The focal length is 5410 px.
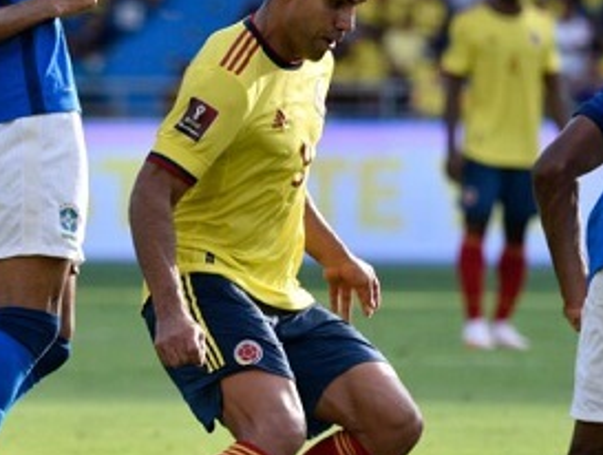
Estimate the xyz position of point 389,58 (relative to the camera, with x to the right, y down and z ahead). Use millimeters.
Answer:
(948, -1814, 58029)

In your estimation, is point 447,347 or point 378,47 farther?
point 378,47

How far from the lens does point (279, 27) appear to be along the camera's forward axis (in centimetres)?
1467

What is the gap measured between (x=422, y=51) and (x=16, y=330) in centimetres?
4352

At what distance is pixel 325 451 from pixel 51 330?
84cm

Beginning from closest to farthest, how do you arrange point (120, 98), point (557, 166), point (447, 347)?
1. point (557, 166)
2. point (447, 347)
3. point (120, 98)

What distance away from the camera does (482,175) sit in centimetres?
3529

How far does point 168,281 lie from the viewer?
549 inches

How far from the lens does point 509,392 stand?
29.2 metres

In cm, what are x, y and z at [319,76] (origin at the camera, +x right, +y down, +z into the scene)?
(5, -43, 1520)

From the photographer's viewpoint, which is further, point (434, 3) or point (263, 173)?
point (434, 3)

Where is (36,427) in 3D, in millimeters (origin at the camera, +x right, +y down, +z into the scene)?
(-1275, 961, 25999)

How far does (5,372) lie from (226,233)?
73 cm

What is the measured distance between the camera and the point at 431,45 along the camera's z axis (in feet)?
192

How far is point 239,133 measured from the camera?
1464 cm

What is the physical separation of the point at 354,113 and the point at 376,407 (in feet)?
131

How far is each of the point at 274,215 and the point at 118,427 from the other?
35.5 ft

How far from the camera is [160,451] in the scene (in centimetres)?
2372

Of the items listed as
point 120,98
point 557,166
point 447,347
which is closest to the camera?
point 557,166

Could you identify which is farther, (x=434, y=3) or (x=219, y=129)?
(x=434, y=3)

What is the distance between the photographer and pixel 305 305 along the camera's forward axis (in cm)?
1511

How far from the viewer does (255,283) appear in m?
14.9

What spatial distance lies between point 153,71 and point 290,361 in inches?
1798
